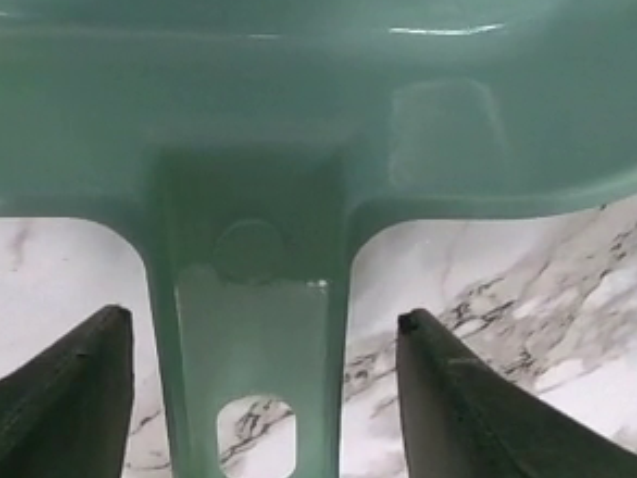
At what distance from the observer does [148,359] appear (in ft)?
0.604

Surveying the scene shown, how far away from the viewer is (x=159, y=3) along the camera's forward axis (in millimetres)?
120

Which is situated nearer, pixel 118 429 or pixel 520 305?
pixel 118 429

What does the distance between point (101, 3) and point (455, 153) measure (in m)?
0.055

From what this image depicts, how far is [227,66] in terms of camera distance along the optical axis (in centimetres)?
12.4

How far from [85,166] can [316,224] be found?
3.3 cm

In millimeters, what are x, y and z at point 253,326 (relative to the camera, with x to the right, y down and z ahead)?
(-10, 13, 125)

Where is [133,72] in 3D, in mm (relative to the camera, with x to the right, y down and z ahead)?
(-27, -24, 123)

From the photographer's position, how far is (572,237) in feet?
0.522

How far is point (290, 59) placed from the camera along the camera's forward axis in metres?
0.125

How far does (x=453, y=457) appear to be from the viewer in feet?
0.308

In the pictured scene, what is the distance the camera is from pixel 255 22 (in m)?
0.123

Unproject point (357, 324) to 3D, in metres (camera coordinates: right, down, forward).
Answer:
(0.008, 0.018, 0.176)

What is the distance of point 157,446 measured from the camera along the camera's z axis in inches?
8.26

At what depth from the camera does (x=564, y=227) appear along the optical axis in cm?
15.7

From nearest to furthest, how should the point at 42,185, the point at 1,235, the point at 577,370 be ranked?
1. the point at 42,185
2. the point at 1,235
3. the point at 577,370

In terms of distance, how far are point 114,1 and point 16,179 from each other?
0.096ft

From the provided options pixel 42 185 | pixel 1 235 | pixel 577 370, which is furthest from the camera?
pixel 577 370

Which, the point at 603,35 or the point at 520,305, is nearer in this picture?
the point at 603,35

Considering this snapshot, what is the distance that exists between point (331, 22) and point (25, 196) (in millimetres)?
50

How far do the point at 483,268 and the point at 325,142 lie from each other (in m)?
0.058

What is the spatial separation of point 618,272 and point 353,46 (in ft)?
0.249

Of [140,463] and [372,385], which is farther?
[140,463]
